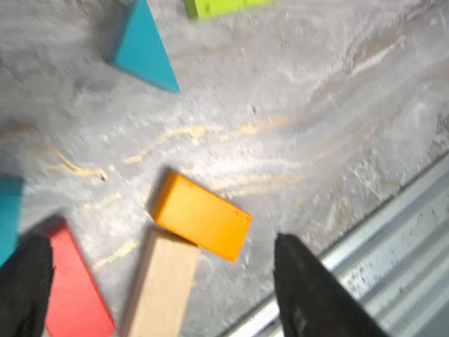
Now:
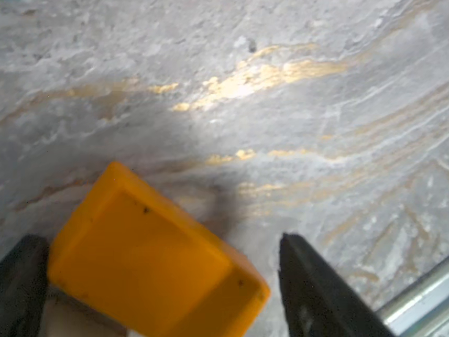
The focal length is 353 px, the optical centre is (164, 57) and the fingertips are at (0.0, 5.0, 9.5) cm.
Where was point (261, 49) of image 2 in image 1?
[258, 111]
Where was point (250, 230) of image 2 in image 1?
[258, 198]
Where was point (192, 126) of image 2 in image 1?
[230, 146]
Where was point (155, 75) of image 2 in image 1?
[215, 123]
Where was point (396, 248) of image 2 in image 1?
[331, 213]
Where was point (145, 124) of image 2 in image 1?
[211, 145]
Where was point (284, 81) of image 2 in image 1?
[269, 125]
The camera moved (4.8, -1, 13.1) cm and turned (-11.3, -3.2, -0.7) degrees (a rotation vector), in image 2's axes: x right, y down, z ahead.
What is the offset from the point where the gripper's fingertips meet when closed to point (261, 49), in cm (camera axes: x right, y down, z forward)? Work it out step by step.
Same point in image 1: (258, 111)
Lens distortion: small, but non-square pixels can throw off triangulation
Estimated depth ~ 10.5 cm
Right of the camera = (x - centre x) * depth / focal length = (261 - 164) * 10.5 / 353 = 2.9 cm
Down from the camera = (y - centre y) * depth / focal length = (49 - 57) * 10.5 / 353 = -0.2 cm
From the fingertips = (right, down, depth) - fingertips = (2.9, -0.2, 10.5) - (0.0, 5.0, 9.5) = (2.9, -5.2, 1.0) cm
Would closing now pinch that exact spot? no
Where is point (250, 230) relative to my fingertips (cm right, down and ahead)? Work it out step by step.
Same point in image 1: (258, 198)
Lens distortion: small
With the camera's turn undone = (258, 198) rotated by (11.3, 3.2, 0.7) degrees = (272, 125)
Disparity in y = 125 - 230 = -105 px
Pixels from centre = 125 - 57 = 68 px
Depth = (focal length * move down - pixels from centre * move ahead) / disparity = (353 * (-1) - 68 * 13.1) / (-105) = (-353 - 890.8) / (-105) = -1243.8 / (-105) = 11.8 cm
Right of the camera ~ 2.9 cm
Down from the camera ~ 5.4 cm
From the fingertips = (right, down, depth) - fingertips = (2.9, 5.4, 11.8) - (0.0, 5.0, 9.5) = (2.9, 0.4, 2.3) cm
Would closing now pinch that exact spot? no
